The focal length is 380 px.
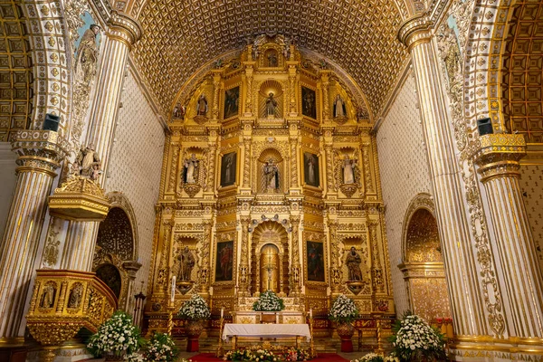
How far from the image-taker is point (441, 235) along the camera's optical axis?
10.7m

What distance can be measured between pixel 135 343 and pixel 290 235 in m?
10.0

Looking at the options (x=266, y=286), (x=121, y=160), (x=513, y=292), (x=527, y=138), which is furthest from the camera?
(x=266, y=286)

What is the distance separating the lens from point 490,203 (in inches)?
365

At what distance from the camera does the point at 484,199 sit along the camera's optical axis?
9.53 meters

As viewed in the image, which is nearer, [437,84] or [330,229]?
[437,84]

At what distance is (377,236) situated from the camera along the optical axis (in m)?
18.3

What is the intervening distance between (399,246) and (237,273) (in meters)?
7.06

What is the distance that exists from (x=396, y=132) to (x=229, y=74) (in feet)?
32.5

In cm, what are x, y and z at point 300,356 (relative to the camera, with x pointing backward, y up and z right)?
(-1168, -533, 89)

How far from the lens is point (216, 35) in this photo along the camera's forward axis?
68.1 ft

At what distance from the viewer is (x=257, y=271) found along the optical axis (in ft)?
57.6

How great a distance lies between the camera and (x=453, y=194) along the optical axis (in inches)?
417

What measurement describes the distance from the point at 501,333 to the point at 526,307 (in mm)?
924

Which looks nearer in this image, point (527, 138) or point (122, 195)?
point (527, 138)

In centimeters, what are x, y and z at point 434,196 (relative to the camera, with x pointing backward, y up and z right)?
(-1110, -46, 472)

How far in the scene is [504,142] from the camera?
922 centimetres

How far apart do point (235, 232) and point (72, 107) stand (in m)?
9.45

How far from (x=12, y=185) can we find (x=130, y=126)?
18.3 ft

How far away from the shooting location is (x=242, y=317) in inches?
589

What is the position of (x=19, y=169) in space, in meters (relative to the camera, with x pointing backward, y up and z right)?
(-9.12, 0.27, -5.99)

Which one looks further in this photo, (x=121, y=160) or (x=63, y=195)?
(x=121, y=160)

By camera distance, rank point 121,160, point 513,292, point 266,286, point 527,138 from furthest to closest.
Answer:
point 266,286 → point 121,160 → point 527,138 → point 513,292
